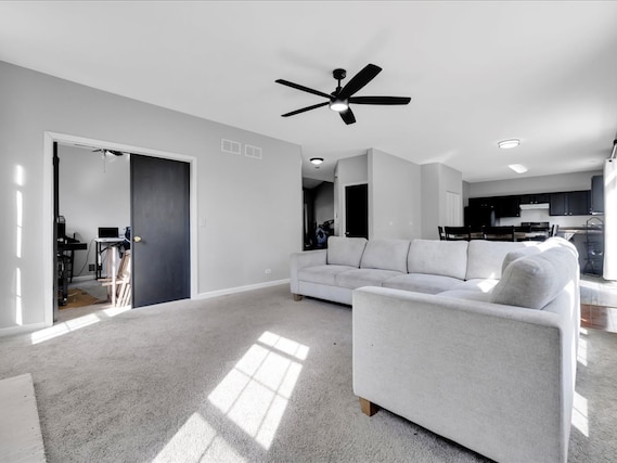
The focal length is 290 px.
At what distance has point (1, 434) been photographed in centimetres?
142

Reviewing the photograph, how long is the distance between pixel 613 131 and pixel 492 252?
4467 mm

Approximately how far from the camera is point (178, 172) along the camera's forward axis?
13.5ft

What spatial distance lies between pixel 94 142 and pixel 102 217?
3541 millimetres

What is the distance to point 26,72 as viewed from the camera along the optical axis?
9.82ft

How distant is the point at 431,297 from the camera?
1293 millimetres

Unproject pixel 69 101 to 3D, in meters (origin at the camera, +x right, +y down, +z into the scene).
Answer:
(-2.66, -1.45, 3.24)

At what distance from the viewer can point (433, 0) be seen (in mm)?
2080

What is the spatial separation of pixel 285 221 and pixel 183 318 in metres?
2.62

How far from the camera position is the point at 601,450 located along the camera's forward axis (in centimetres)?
122

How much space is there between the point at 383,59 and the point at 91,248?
6.54 metres

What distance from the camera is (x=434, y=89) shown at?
3468 millimetres

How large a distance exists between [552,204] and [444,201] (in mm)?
3833

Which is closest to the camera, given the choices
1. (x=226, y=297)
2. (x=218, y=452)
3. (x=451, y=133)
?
(x=218, y=452)

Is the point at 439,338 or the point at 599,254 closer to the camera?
the point at 439,338

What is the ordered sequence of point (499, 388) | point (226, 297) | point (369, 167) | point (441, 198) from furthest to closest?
1. point (441, 198)
2. point (369, 167)
3. point (226, 297)
4. point (499, 388)

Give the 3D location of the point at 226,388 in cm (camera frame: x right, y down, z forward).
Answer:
(-52, 99, 180)

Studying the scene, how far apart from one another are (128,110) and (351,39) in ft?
9.45

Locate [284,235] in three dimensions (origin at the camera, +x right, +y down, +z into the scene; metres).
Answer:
(-0.44, 0.08, 5.37)

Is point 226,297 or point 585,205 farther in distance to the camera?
point 585,205

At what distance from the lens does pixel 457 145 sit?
19.3 ft

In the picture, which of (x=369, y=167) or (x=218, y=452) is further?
(x=369, y=167)

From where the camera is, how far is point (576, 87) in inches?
133
